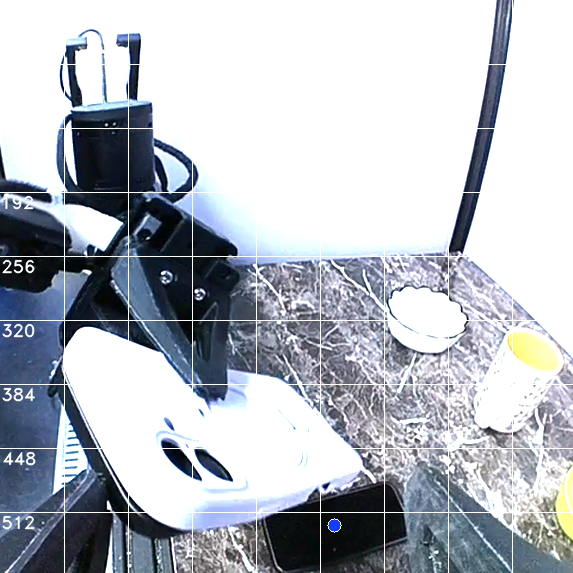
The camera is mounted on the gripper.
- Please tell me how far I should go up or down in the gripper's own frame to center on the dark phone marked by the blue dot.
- Down by 28.3cm.
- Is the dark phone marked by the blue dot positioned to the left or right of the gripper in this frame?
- Right.
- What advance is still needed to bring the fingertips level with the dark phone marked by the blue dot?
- Around 15.9cm.
